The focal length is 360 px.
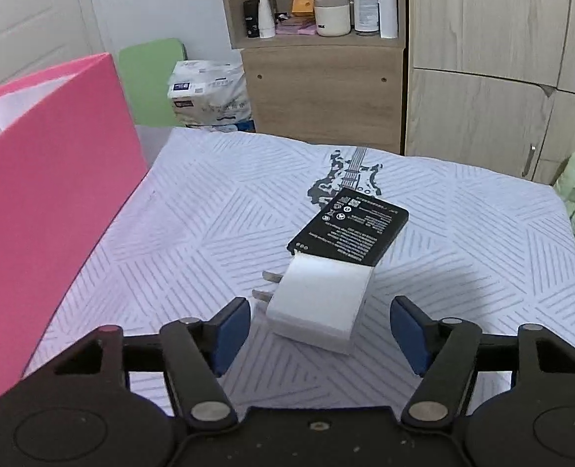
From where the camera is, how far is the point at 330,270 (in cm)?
17.1

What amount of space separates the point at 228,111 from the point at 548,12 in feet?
3.44

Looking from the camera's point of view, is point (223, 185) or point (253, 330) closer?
point (253, 330)

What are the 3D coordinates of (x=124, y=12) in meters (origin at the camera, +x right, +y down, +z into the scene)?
(-0.725, -0.938, 1.271)

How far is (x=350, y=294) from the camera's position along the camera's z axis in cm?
16.1

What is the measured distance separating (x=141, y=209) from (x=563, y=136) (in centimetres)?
98.4

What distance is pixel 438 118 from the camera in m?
0.86

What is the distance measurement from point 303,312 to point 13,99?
34.8 cm

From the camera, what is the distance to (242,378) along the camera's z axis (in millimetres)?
159

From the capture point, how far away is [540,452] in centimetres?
3.9

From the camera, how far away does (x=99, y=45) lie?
53.76 inches

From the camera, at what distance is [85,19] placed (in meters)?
1.24

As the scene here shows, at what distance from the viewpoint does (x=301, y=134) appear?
1075 millimetres

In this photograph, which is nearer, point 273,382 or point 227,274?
point 273,382

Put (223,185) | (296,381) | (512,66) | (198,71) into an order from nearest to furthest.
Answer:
(296,381) < (223,185) < (512,66) < (198,71)

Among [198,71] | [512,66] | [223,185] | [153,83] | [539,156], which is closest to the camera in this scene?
[223,185]

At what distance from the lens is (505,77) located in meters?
0.71

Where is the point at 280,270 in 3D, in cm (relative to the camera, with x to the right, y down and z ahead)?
(-0.4, 2.0, 20.5)

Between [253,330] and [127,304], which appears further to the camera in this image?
[127,304]

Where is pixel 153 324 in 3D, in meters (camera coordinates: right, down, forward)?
(-0.074, 0.049, 0.188)

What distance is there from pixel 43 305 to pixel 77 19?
5.213ft

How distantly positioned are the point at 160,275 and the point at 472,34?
83.0cm

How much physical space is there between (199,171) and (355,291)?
7.08 inches
